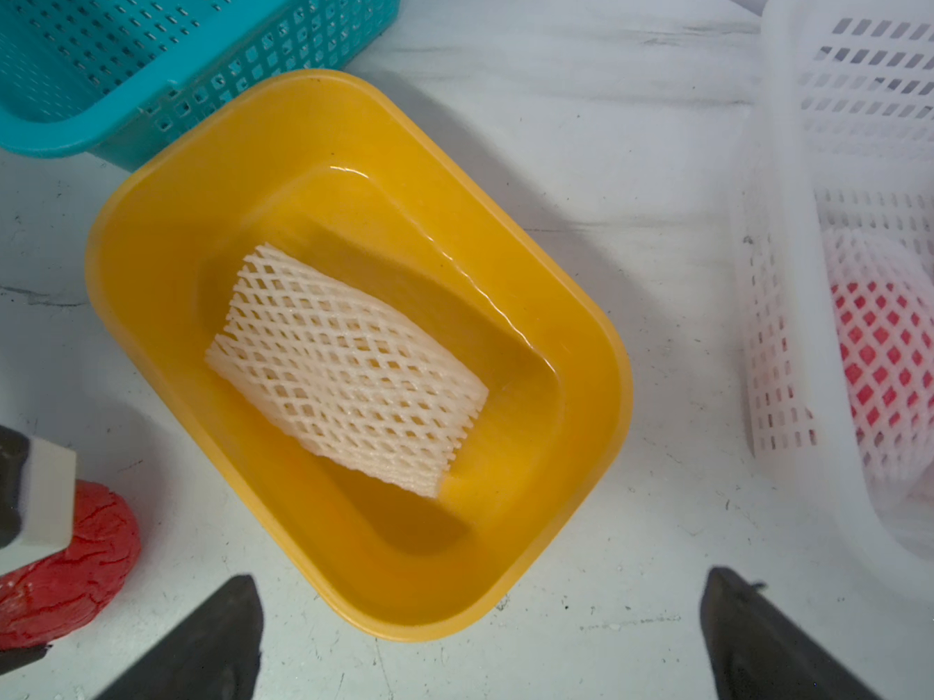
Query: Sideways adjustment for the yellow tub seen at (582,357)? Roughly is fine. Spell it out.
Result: five centimetres to the right
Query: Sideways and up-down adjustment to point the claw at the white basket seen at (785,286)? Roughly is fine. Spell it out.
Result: twelve centimetres to the right / two centimetres up
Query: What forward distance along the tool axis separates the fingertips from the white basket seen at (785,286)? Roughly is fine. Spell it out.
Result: twelve centimetres
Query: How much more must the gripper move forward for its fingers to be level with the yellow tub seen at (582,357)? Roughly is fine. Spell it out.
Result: fifteen centimetres
